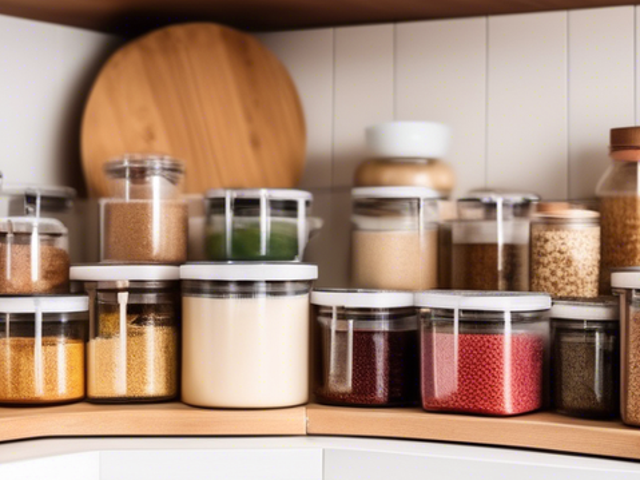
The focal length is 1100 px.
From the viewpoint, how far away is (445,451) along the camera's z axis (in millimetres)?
1078

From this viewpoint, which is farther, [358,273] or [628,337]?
[358,273]

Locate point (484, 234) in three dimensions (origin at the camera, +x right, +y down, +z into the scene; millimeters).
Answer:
(189, -6, 1283)

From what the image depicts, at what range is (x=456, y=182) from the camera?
1.47m

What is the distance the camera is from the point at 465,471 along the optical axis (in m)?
1.04

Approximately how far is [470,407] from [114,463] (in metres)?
0.36

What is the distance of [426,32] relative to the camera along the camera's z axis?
150 cm

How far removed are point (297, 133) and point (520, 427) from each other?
58cm

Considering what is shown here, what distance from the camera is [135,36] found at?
5.16 feet

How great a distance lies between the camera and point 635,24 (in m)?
1.40

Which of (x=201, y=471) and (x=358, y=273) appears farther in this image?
(x=358, y=273)

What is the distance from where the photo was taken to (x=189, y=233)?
1.33 metres

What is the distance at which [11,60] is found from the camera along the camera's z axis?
1.43 metres

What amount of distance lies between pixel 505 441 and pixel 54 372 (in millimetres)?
473

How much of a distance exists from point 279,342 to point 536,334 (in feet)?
0.86

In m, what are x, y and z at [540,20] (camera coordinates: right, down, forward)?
(0.28, -0.28, 1.44)

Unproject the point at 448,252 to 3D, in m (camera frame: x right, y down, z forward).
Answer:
(0.15, 0.01, 1.33)

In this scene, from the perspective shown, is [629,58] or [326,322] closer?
[326,322]

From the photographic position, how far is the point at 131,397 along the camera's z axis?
117 centimetres

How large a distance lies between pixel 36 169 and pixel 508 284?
643 millimetres

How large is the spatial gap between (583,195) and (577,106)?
115 millimetres
